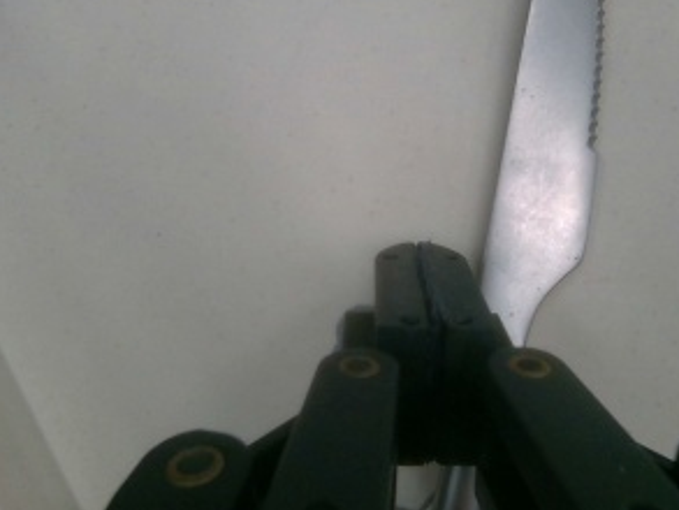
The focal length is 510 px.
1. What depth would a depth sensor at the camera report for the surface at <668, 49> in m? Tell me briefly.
Its depth is about 0.107 metres.
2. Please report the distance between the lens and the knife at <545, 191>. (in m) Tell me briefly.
About 0.109 metres.
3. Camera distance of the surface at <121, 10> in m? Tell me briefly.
It's 0.125 metres away.
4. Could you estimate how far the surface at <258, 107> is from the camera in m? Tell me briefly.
The camera is 0.119 metres from the surface at <258, 107>.
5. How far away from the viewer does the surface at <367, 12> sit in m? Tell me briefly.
0.117 metres.
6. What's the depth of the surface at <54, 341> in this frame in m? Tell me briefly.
Maybe 0.123 metres.
